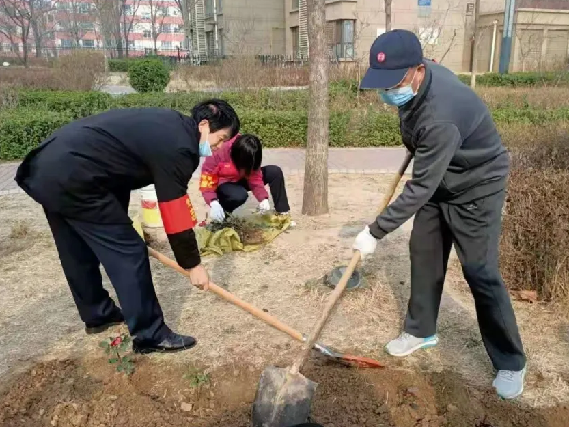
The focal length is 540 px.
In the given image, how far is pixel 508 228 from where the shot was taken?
11.6 ft

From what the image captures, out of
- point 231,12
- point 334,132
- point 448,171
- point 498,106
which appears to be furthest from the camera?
point 231,12

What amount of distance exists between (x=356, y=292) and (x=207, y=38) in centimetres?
3595

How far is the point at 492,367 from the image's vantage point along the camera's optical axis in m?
2.79

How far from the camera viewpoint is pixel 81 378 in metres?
2.80

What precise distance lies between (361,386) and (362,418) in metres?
0.24

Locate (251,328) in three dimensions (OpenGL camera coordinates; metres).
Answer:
(-0.20, -0.70, -3.26)

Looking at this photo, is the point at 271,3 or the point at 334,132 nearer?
the point at 334,132

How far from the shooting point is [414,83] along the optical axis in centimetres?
225

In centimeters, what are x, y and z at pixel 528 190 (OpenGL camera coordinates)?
(161, 15, -344)

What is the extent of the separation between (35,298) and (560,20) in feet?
94.4

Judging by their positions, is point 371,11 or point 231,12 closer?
point 371,11

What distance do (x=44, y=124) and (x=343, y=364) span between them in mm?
6895

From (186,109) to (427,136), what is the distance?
8.79m

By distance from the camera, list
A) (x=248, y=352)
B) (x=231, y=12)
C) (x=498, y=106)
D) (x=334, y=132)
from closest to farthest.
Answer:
(x=248, y=352) → (x=334, y=132) → (x=498, y=106) → (x=231, y=12)

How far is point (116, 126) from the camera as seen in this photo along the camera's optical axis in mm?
2488

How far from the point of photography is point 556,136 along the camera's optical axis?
530cm

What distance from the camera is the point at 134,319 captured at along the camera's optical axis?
9.13ft

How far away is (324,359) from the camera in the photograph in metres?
2.87

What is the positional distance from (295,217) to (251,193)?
1.07 metres

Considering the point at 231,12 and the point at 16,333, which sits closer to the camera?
the point at 16,333

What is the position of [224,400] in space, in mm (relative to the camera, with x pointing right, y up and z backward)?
(-287, -899, -2601)

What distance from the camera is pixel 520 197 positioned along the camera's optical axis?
3.49 meters
